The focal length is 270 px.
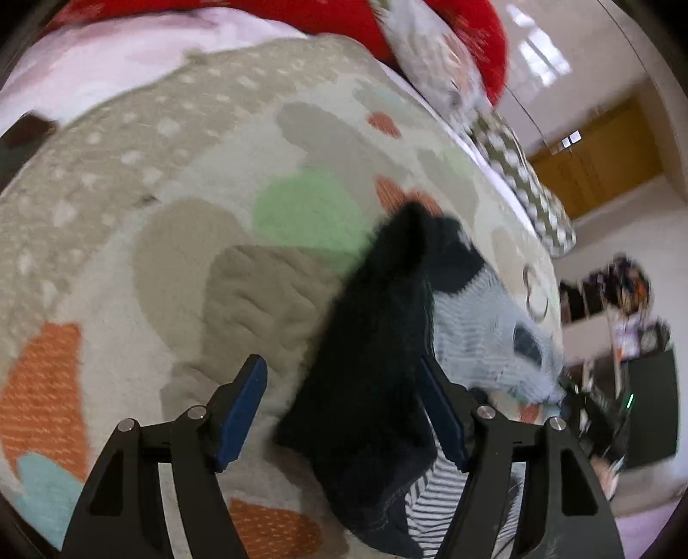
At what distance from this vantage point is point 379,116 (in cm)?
27.3

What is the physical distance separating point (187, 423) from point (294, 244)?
0.121 meters

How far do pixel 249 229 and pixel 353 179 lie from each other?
0.107 m

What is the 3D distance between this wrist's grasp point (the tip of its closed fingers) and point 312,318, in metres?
0.032

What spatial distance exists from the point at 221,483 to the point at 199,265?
11.3 cm

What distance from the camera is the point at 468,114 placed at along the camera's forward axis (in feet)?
1.524

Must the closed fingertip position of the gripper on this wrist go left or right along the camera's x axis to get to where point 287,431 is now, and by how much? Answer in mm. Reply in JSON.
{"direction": "left", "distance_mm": 27}

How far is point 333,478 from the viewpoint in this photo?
109 millimetres

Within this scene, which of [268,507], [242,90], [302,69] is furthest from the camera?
[302,69]

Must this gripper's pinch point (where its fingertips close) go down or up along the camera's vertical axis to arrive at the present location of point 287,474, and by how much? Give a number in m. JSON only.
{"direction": "down", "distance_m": 0.063}

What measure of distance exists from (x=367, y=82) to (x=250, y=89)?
0.205 m

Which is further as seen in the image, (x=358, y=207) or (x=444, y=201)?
(x=444, y=201)

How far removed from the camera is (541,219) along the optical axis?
0.510 meters

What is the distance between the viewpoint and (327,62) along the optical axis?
0.261 metres

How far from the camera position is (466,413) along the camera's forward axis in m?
0.072

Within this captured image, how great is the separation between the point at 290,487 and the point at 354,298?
119mm

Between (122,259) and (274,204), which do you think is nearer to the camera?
(122,259)

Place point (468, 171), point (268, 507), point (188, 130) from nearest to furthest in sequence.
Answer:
1. point (268, 507)
2. point (188, 130)
3. point (468, 171)

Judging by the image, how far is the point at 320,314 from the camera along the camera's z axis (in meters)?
0.156

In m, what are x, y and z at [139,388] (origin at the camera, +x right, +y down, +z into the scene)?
(-0.094, 0.046, 0.089)

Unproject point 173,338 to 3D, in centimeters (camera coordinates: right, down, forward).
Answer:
(-8.1, 2.4, 10.7)

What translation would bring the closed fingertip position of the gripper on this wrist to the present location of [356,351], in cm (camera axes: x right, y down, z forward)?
(0.8, -0.1, 1.0)

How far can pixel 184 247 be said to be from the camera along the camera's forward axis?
0.123m

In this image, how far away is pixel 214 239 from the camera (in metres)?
0.134

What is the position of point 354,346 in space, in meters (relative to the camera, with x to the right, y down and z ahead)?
(0.007, 0.031, 0.142)

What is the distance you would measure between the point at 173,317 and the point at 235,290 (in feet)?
0.120

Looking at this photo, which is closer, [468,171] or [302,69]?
[302,69]
